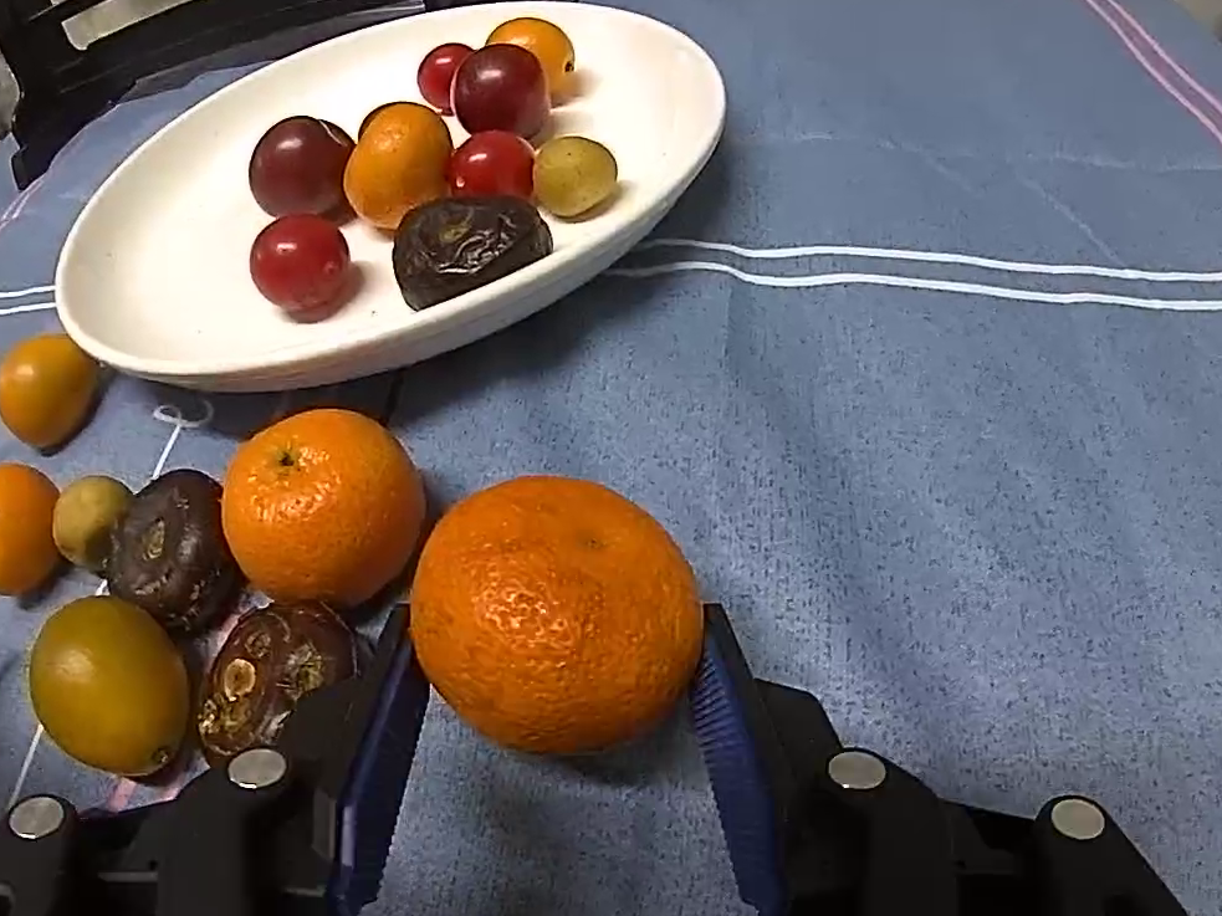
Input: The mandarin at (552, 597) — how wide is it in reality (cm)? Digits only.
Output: 4.3
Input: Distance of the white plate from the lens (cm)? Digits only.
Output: 25.5
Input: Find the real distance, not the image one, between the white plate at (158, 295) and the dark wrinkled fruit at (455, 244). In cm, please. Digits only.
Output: 13.3
